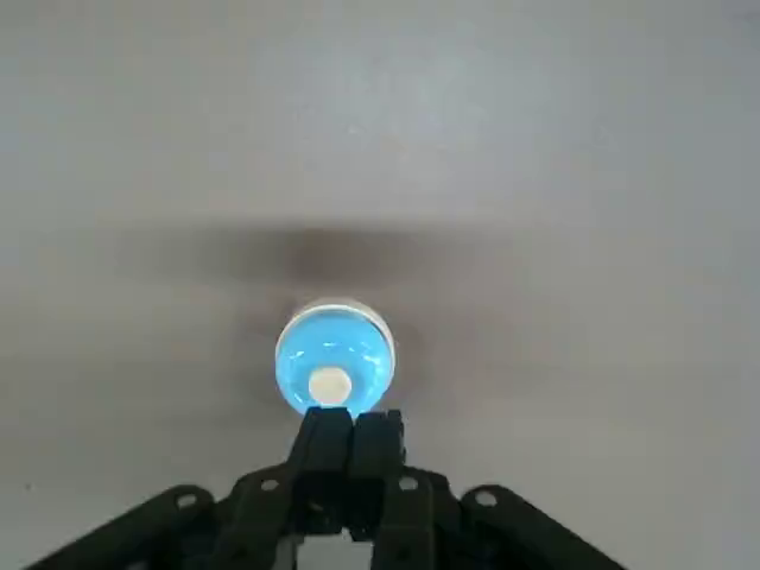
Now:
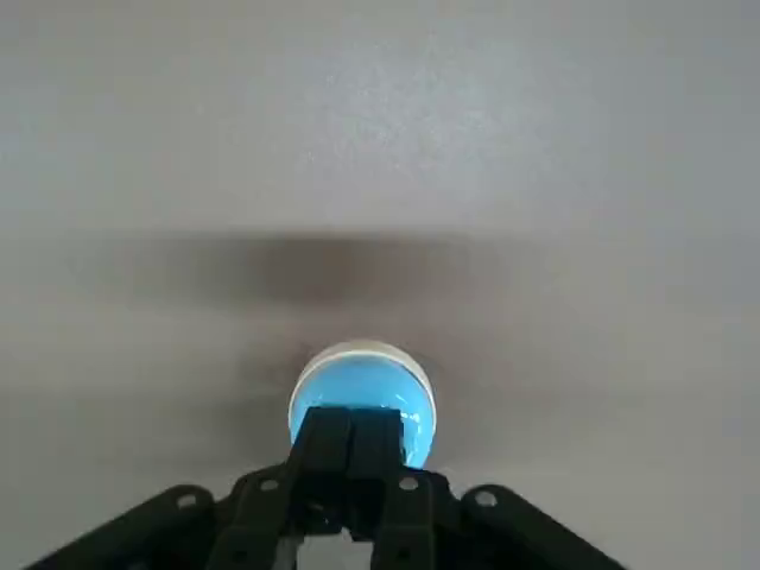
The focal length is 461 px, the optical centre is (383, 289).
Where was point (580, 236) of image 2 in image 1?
[512, 216]
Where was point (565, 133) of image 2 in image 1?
[500, 132]
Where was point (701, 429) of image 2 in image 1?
[612, 375]
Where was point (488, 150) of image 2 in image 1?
[438, 145]
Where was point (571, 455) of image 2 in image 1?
[507, 395]
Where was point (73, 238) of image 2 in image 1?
[102, 212]
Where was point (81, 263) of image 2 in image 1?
[108, 232]
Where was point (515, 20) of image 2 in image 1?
[459, 41]
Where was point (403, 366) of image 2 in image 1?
[369, 320]
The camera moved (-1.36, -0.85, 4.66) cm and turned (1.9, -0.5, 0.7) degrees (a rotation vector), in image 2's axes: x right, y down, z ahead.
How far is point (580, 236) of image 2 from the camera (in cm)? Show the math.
In image 1: (512, 216)
Lens distortion: small
Without the rotation = (512, 216) rotated by (-1.9, 0.5, -0.7) degrees = (515, 230)
Parallax in x = 515 - 580 = -65 px
Pixels from centre = 515 - 383 = 132 px
Depth = (focal length · move right - pixels from centre · move ahead) / parallax = (461 · (-1.36) - 132 · 4.66) / (-65) = (-626.96 - 615.12) / (-65) = -1242.08 / (-65) = 19.1 cm
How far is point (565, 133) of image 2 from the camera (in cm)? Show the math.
In image 1: (500, 132)
Lens distortion: small
Without the rotation = (500, 132) rotated by (-1.9, 0.5, -0.7) degrees = (501, 147)
Parallax in x = 501 - 565 = -64 px
Pixels from centre = 501 - 383 = 118 px
Depth = (focal length · move right - pixels from centre · move ahead) / parallax = (461 · (-1.36) - 118 · 4.66) / (-64) = (-626.96 - 549.88) / (-64) = -1176.84 / (-64) = 18.4 cm
